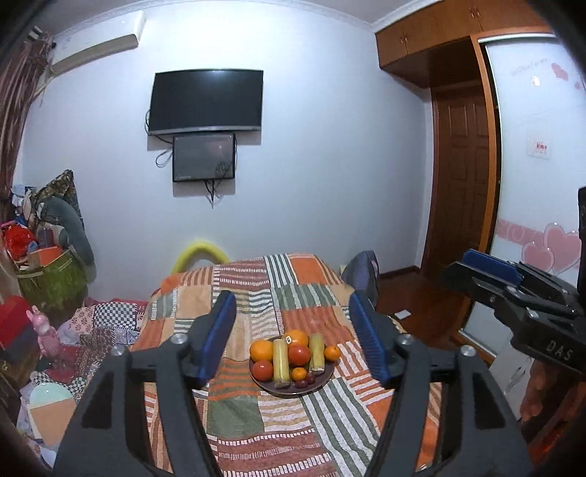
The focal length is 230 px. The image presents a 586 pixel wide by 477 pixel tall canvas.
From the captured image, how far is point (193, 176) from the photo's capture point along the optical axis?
4.005ft

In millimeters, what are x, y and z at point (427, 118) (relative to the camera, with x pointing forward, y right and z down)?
(1778, 1372, -1207)

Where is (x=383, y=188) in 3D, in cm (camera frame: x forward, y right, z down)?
(181.2, 77.0, -41.3)

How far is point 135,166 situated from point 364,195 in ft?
5.611

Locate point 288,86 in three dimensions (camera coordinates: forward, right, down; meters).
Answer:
(1.320, -0.042, -1.049)

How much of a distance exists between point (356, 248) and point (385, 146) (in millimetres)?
928

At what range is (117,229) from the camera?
1.171 meters

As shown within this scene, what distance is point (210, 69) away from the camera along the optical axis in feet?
3.481

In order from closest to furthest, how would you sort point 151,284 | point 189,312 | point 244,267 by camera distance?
point 189,312 → point 244,267 → point 151,284

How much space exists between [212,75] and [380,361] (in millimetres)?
1561

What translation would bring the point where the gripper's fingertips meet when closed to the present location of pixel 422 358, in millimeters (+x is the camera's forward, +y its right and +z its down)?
(-61, 51, 14)

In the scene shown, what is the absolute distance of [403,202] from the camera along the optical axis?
6.378 feet

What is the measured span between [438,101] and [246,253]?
229.2 cm

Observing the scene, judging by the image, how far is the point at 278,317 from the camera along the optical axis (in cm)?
62.4

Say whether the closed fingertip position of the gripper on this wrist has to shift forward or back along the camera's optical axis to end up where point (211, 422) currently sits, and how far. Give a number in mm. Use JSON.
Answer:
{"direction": "forward", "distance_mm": 151}

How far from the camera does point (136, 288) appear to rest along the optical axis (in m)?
1.309

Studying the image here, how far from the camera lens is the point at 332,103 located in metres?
1.460

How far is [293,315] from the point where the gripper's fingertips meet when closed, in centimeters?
55.1

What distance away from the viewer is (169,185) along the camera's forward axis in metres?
1.246

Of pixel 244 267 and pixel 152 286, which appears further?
pixel 152 286

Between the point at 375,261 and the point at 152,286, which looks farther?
the point at 375,261

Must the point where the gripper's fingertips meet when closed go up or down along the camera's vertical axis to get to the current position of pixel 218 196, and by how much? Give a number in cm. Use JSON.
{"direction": "up", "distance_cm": 29.1}

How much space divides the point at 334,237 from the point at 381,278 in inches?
29.62

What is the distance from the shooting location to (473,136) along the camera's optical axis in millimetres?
1343

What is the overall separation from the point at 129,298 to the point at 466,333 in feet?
7.758

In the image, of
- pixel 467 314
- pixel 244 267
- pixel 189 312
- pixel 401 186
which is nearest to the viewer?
pixel 189 312

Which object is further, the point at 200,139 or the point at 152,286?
the point at 152,286
